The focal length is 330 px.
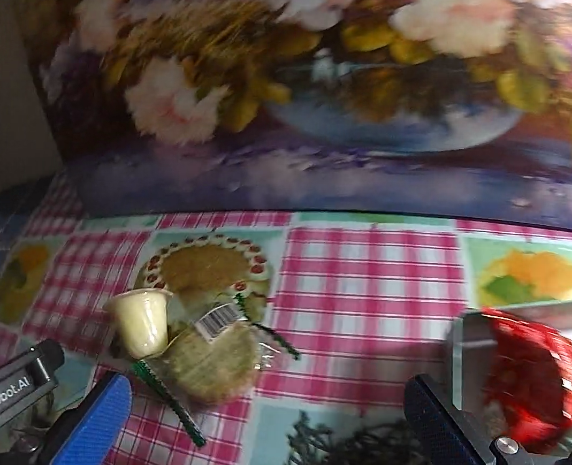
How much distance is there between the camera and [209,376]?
6.12 inches

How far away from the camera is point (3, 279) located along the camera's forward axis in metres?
0.29

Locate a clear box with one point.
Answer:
(466,329)

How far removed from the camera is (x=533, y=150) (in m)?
0.17

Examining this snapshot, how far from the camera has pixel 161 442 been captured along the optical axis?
15.3cm

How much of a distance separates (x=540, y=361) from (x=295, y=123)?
7.81 inches

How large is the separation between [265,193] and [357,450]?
187 millimetres

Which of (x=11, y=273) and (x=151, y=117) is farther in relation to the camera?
(x=11, y=273)

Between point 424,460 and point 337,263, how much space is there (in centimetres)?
13.3

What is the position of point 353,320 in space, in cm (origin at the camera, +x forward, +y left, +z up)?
(18.5, -4.0, -5.1)

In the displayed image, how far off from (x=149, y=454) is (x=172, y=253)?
0.496 ft

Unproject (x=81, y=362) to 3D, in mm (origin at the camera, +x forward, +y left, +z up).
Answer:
(198, 154, -94)

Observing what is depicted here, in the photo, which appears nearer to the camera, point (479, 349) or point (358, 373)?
point (479, 349)

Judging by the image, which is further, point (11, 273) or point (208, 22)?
point (11, 273)

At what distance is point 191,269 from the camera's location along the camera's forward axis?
234 millimetres

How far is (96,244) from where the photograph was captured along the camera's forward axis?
0.918 ft

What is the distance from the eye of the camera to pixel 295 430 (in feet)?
0.49

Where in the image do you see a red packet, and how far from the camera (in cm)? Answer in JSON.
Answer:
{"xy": [533, 385], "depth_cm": 10.4}

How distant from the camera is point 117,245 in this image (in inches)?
10.67
